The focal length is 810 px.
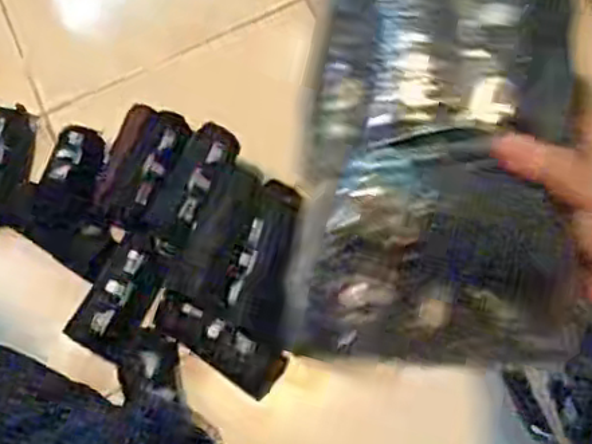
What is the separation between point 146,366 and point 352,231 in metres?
0.600

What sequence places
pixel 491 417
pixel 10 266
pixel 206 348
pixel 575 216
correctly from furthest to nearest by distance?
pixel 10 266 → pixel 206 348 → pixel 491 417 → pixel 575 216

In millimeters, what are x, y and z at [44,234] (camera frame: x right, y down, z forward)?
(-304, 13, 1023)

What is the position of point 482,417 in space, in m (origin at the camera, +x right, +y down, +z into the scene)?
(0.204, 0.213, 0.878)

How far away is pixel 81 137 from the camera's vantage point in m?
1.055

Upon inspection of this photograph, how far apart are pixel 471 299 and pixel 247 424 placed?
571 mm

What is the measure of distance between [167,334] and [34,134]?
0.332 metres

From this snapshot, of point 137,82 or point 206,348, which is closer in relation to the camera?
point 206,348

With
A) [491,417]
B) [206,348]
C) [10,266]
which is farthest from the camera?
[10,266]

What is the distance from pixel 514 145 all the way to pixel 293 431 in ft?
1.992

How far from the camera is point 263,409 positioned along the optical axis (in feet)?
3.123

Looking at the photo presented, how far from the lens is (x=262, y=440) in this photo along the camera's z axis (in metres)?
0.941

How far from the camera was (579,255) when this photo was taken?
0.417m

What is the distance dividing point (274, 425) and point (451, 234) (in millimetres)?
574

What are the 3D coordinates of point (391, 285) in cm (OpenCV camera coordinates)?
(5.1, 3.4, 43.2)

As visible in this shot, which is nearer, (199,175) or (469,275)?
(469,275)

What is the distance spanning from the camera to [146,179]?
99.1cm

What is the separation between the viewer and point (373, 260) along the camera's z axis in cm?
43.1

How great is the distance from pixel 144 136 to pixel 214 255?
173 mm

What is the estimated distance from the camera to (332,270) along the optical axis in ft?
1.423

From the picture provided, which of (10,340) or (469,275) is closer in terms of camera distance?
(469,275)

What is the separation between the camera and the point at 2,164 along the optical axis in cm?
107.8

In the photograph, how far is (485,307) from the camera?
0.430 m
